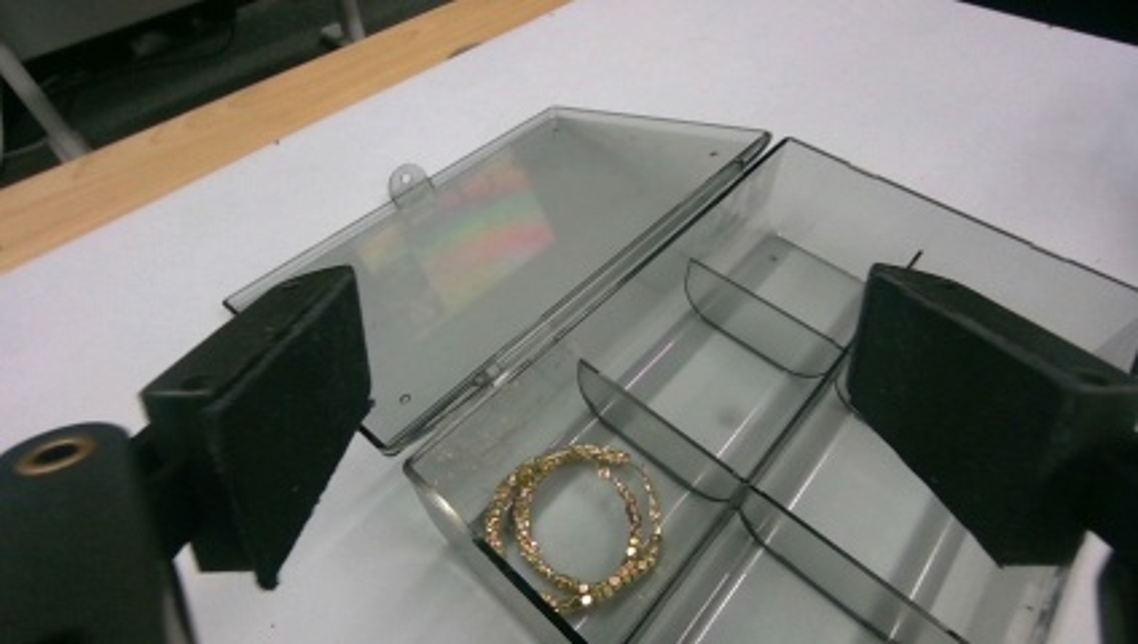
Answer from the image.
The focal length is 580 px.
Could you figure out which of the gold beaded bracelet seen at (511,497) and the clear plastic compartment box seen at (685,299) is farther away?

the clear plastic compartment box

